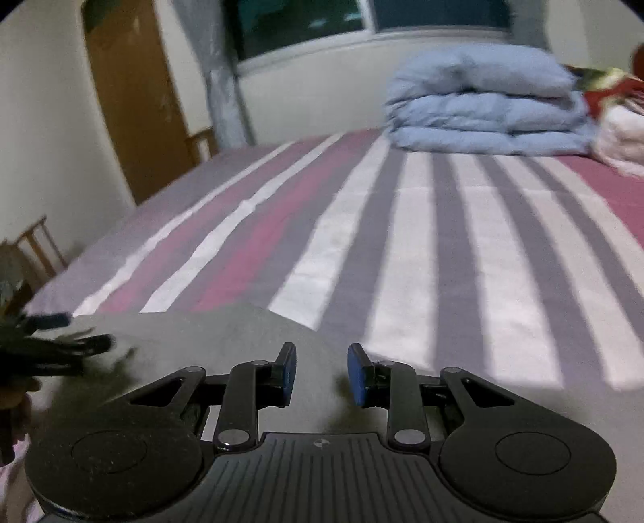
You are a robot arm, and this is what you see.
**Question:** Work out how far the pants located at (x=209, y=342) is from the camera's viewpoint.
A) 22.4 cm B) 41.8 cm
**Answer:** A) 22.4 cm

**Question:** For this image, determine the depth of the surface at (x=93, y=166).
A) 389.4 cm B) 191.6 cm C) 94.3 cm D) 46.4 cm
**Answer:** B) 191.6 cm

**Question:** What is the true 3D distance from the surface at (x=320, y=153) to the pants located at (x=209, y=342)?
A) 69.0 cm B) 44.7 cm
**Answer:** A) 69.0 cm

